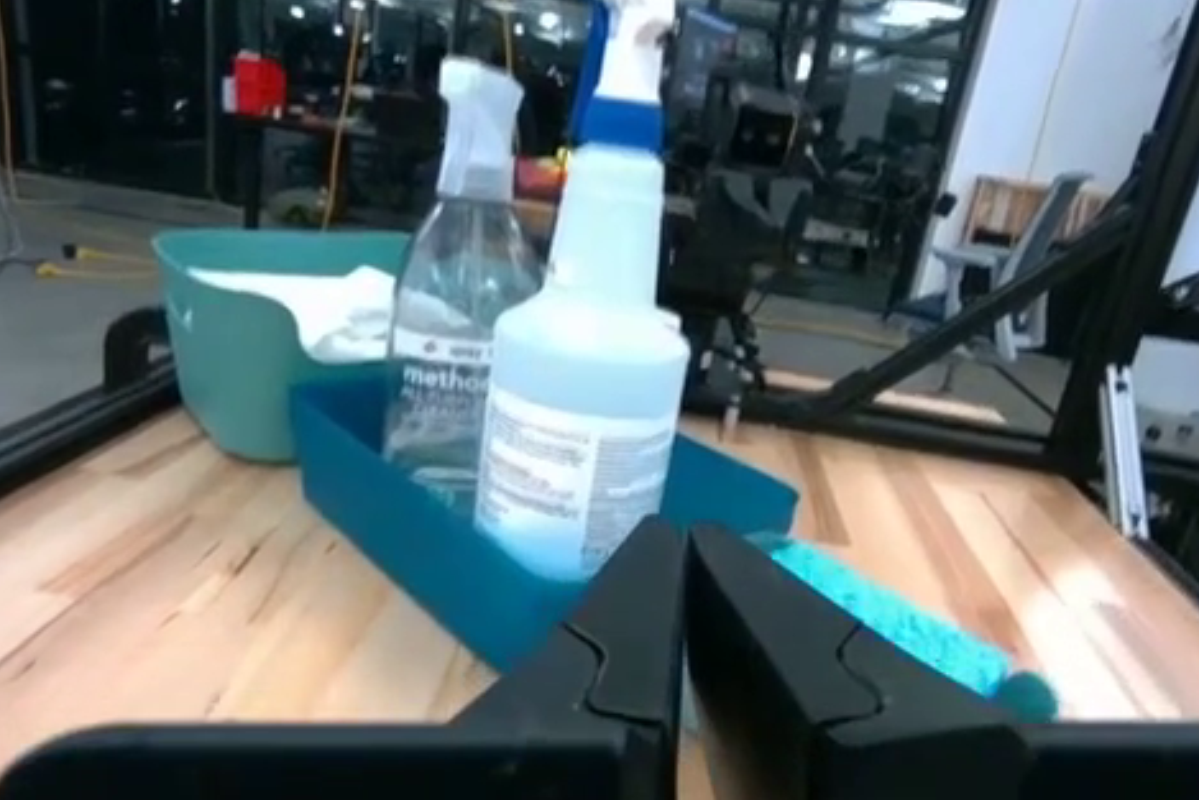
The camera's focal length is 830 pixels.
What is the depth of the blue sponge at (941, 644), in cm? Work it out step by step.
Actual size ~ 14.6 cm
Edges: (753, 536), (1057, 711)
Size in the image = sqrt((1057 - 753)**2 + (711 - 536)**2) = 351 px
Distance = focal length * actual size / size in the image = 830 * 14.6 / 351 = 34.5 cm
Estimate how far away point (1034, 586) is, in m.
0.54
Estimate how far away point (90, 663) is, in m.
0.34
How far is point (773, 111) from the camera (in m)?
0.57
